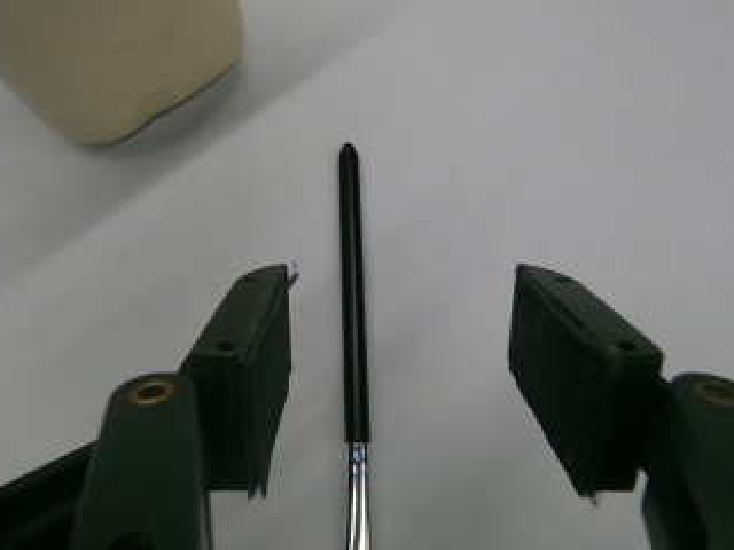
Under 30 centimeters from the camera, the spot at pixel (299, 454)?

yes

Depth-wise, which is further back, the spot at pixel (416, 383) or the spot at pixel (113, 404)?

spot at pixel (416, 383)

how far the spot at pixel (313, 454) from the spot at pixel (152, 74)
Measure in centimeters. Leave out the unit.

13.4

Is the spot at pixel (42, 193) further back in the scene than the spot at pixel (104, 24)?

yes

